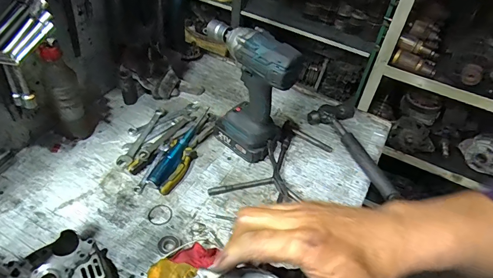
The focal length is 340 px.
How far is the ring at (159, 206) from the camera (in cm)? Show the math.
Edge pixels: (147, 215), (172, 215)
True size parallel to the image plane ≈ 4.2 cm
Size in pixels = 172 - 147 = 25 px
Depth = focal length * true size / size in pixels = 340 * 4.2 / 25 = 57.1 cm
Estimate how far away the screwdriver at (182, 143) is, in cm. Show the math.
Edge pixels: (209, 107), (151, 182)
True size parallel to the image plane ≈ 17.8 cm
Size in pixels = sqrt((209 - 151)^2 + (182 - 107)^2) = 95 px
Depth = focal length * true size / size in pixels = 340 * 17.8 / 95 = 63.7 cm
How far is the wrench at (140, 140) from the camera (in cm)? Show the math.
Edge pixels: (164, 109), (119, 167)
True size parallel to the image plane ≈ 14.3 cm
Size in pixels = sqrt((164 - 119)^2 + (167 - 109)^2) = 73 px
Depth = focal length * true size / size in pixels = 340 * 14.3 / 73 = 66.6 cm
